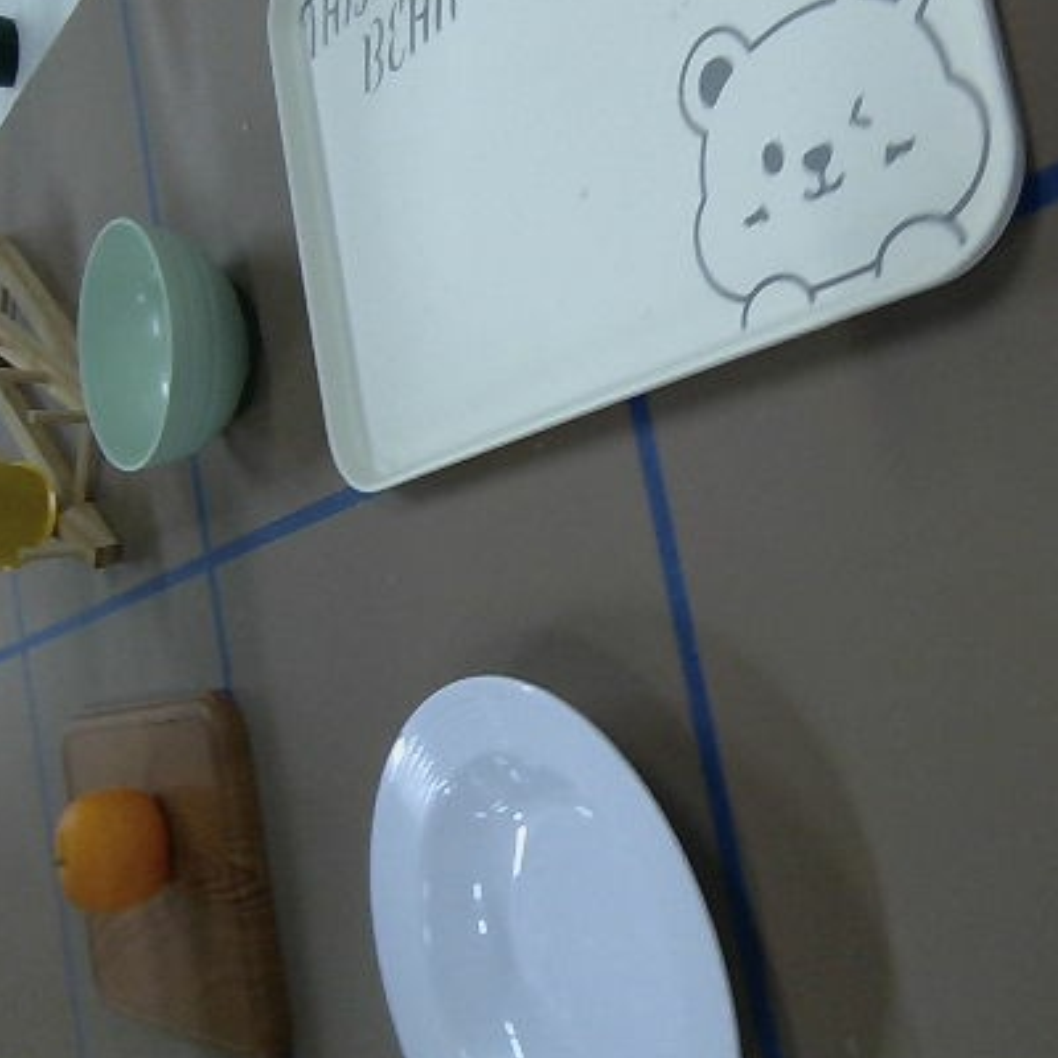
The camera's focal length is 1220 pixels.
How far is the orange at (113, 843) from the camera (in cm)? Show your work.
Actual size ≈ 7.1 cm
Opposite edges: (113, 789), (113, 911)
Apparent size = 911 − 789 = 122 px
Distance from the camera = focal length × actual size ÷ apparent size = 1220 × 7.1 ÷ 122 = 71.0 cm
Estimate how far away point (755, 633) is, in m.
0.41
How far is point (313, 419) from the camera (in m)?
0.62
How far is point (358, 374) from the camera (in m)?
0.58
